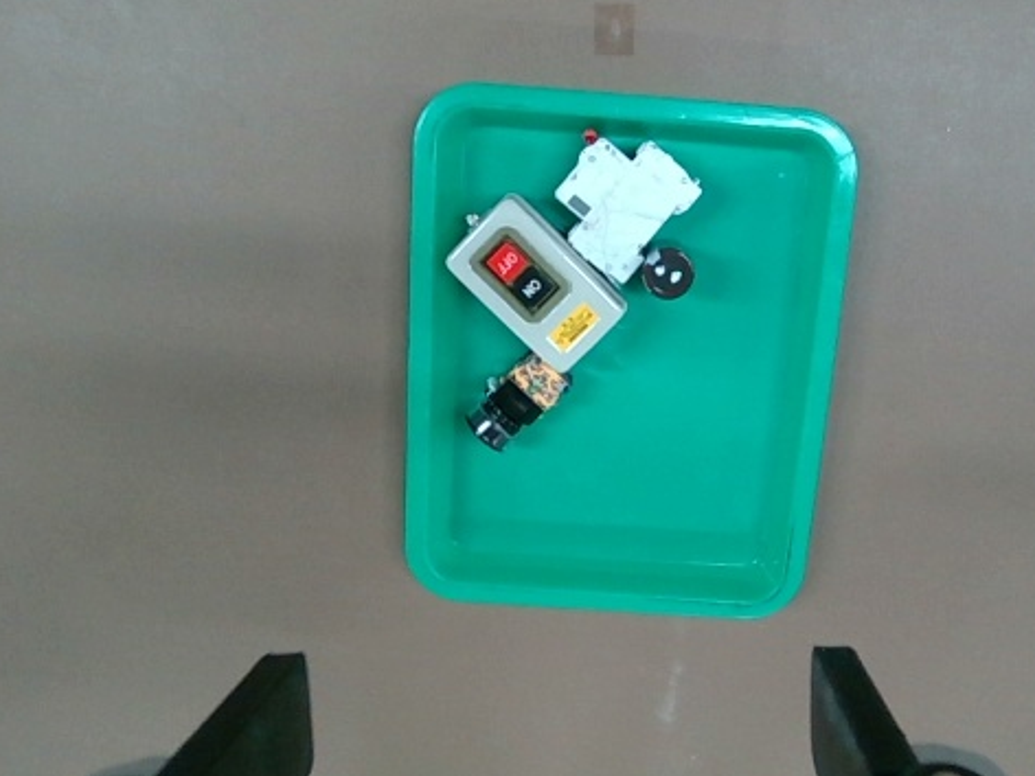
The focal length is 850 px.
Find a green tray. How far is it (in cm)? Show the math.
Pixel: (658, 494)
Edge pixels: (603, 607), (639, 98)
Span in pixels = √((639 − 603)² + (607 − 98)²) = 510 px
True span ≈ 33.0 cm
Distance from the camera = focal length × true span / span in pixels = 850 × 33.0 / 510 = 55.0 cm
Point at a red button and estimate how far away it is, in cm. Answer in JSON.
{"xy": [507, 259], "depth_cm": 48.7}
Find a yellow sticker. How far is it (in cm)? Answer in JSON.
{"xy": [575, 325], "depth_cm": 49.9}
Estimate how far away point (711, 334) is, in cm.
55.1
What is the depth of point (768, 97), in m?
0.519
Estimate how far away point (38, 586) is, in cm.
59.2
